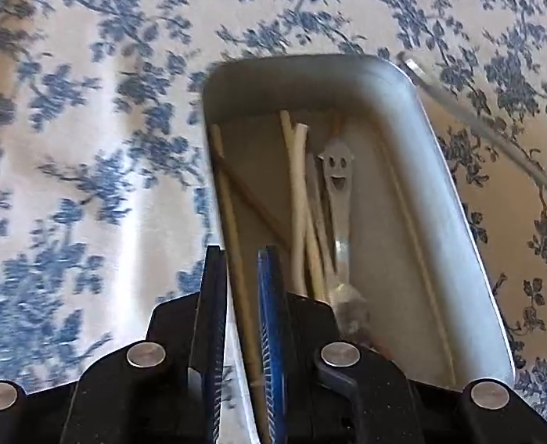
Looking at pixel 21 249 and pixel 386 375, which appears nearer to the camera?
pixel 386 375

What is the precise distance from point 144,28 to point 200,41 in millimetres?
44

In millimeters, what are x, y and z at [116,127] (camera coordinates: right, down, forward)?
(-96, -56, 279)

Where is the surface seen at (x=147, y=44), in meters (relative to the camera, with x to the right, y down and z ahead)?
(-0.088, -0.123, 0.312)

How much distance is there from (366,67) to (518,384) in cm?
21.1

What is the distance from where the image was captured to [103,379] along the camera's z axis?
7.7 centimetres

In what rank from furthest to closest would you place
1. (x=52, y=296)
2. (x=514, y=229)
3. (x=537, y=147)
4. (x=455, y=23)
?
(x=455, y=23) > (x=537, y=147) > (x=514, y=229) > (x=52, y=296)

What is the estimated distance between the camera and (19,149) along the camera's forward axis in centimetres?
26.3

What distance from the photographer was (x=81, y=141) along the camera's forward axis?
10.82 inches

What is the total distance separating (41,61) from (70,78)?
3.0 centimetres

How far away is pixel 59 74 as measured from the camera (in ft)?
0.96

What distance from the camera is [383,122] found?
0.30m

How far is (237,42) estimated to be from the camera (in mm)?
325

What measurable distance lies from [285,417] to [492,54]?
0.38 metres

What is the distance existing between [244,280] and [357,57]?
0.458ft

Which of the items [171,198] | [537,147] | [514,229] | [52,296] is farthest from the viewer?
[537,147]

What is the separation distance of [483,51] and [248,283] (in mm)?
278

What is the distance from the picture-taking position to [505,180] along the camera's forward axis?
0.31 metres

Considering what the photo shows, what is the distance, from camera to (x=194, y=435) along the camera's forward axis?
72 millimetres

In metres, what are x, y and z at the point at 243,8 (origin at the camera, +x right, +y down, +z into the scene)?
(-0.022, -0.162, 0.340)

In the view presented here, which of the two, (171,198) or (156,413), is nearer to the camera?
(156,413)

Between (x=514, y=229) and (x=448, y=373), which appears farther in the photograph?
(x=514, y=229)

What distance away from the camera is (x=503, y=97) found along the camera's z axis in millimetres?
342
